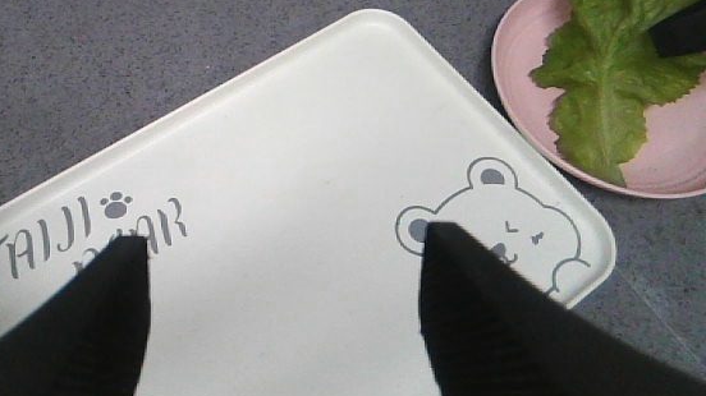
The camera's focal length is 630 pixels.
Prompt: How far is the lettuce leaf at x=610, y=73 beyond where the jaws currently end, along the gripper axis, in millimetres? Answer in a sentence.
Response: Depth-wise, along the approach, the lettuce leaf at x=610, y=73 lies in front of the fingers by 346 mm.

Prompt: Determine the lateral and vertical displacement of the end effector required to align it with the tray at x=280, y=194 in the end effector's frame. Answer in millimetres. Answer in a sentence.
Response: The in-plane displacement from the gripper axis to the tray at x=280, y=194 amounts to 4 mm right and 144 mm down.

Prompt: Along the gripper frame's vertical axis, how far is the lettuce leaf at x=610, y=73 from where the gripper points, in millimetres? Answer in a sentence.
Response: The up/down offset of the lettuce leaf at x=610, y=73 from the tool axis, in the gripper's own frame, is 77 mm down.

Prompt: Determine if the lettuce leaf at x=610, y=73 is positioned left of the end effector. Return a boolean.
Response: false

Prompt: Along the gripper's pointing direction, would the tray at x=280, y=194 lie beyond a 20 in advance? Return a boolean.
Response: false

